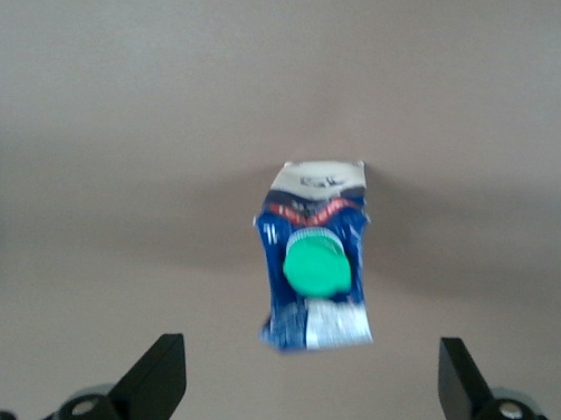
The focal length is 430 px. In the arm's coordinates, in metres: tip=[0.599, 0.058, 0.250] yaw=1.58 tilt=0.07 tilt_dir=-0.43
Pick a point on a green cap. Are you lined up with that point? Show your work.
Green cap: pixel (315, 267)
Spot straight below the gripper: (326, 284)
Gap right in the image ≈ -0.006 m
Gap up in the image ≈ 0.009 m
Image right, in the arm's axes = (cos(yaw), sin(yaw)) = (cos(1.58), sin(1.58)) = (-0.009, 1.000)
Image up, in the arm's axes = (-sin(yaw), cos(yaw)) = (-1.000, -0.009)
Move = gap right × image right + gap up × image up = -0.006 × (-0.009, 1.000) + 0.009 × (-1.000, -0.009) = (-0.009, -0.006) m
New position = tip + move = (0.599, 0.058) + (-0.009, -0.006) = (0.590, 0.052) m
Distance to move = √((-0.009)² + (-0.006)²) = 0.011 m
Lined up (within 0.02 m)? 0.011 < 0.02, so yes
